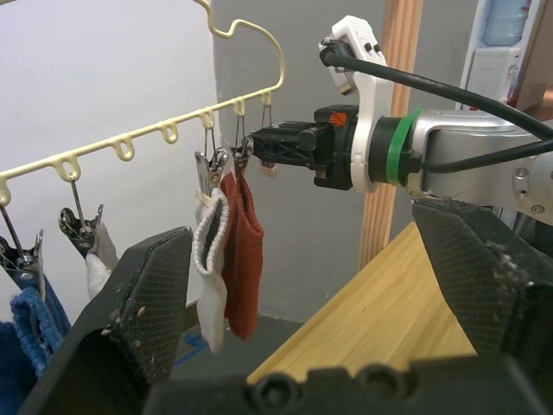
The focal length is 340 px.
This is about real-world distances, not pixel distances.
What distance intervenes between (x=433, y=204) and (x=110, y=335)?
8.5cm

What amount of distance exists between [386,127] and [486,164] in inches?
2.58

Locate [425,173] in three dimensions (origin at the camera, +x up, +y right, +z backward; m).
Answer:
(0.021, 0.094, -0.219)

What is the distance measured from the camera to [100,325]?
6.1cm

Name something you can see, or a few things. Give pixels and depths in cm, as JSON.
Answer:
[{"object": "grey sock", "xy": [209, 259], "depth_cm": 23.7}]

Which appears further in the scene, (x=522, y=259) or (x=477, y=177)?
(x=477, y=177)

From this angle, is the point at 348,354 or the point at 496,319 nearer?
the point at 496,319

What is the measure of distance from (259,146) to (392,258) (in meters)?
0.331

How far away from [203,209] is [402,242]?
1.316 ft

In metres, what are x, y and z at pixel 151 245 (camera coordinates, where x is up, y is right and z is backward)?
(-0.009, -0.031, -0.084)

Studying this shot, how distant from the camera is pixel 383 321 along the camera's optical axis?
404 millimetres

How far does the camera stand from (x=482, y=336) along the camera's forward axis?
73 millimetres

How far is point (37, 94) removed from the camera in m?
0.745

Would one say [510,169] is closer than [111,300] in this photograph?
No

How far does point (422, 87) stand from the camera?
18.3 cm

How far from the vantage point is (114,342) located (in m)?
0.062

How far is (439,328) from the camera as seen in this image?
388 mm

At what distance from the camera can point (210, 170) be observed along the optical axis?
0.251 meters
